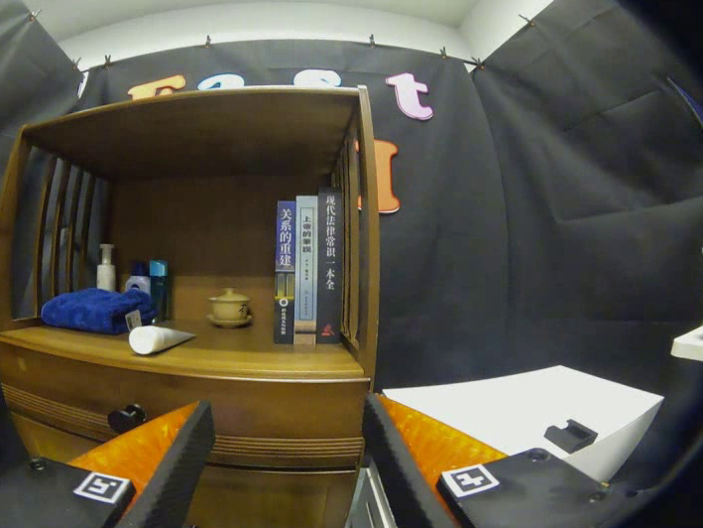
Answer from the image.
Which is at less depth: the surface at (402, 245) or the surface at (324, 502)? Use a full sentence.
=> Between the surface at (402, 245) and the surface at (324, 502), the one that comes first in depth is the surface at (324, 502).
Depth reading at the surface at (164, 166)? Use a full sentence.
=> From where the picture was taken, the surface at (164, 166) is about 61.0 centimeters away.
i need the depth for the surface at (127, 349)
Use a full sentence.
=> The distance between the lens and the surface at (127, 349) is 35.6 centimeters.
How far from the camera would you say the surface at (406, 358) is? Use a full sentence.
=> Measured from the camera, the surface at (406, 358) is 106.6 centimeters away.
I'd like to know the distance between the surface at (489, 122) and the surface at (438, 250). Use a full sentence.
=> A string stretched from the surface at (489, 122) to the surface at (438, 250) would measure 72.0 centimeters.
